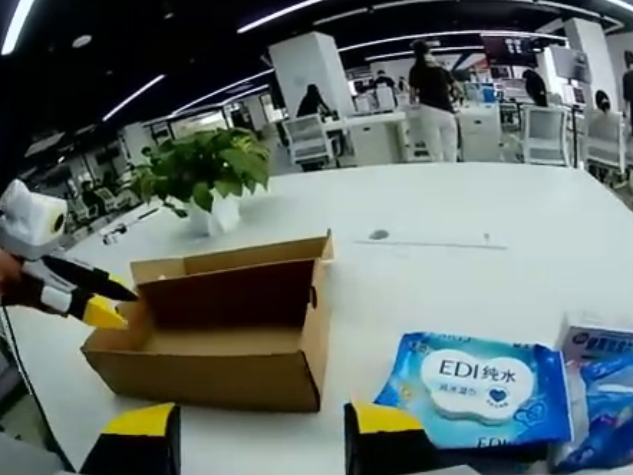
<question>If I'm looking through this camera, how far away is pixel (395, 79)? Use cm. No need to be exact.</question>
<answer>497</answer>
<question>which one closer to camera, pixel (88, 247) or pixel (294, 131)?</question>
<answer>pixel (88, 247)</answer>
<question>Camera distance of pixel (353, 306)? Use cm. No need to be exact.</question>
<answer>40</answer>
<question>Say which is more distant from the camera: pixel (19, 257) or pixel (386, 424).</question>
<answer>pixel (19, 257)</answer>
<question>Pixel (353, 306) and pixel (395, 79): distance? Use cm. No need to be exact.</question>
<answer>568</answer>
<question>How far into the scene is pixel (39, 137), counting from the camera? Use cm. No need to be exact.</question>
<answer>344</answer>
